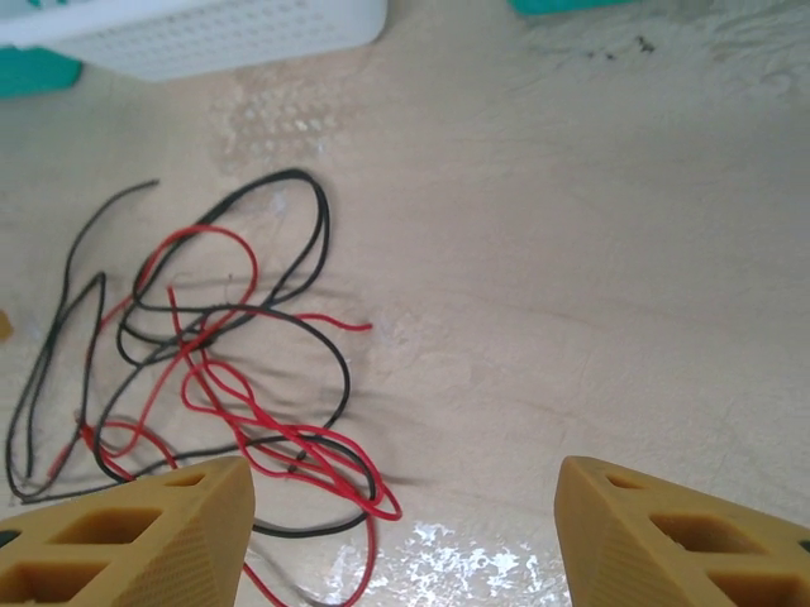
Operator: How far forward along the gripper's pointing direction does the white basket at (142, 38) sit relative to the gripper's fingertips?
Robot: 245mm.
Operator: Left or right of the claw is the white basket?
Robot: Left.
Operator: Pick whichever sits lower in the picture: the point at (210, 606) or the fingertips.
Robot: The point at (210, 606).
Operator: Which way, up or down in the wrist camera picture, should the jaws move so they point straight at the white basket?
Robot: Up.
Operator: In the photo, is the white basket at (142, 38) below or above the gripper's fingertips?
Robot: Above.
